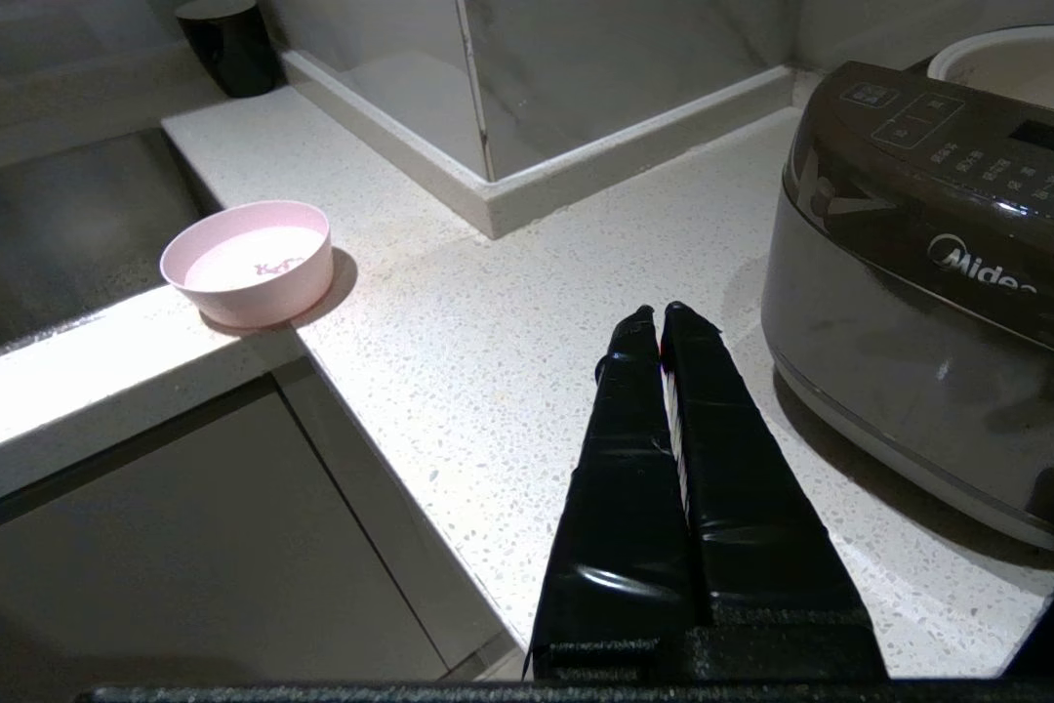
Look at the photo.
Q: If one sentence says the rice cooker is not left of centre and another says the rice cooker is not right of centre, which sentence is correct, the first or the second?
A: The first
Q: If the left half of the photo were blacked out, could you still see the rice cooker?
A: Yes
Q: Hit the pale pink bowl located at column 247, row 262 from its left side, as seen in the image: would it move toward the picture's middle?
A: Yes
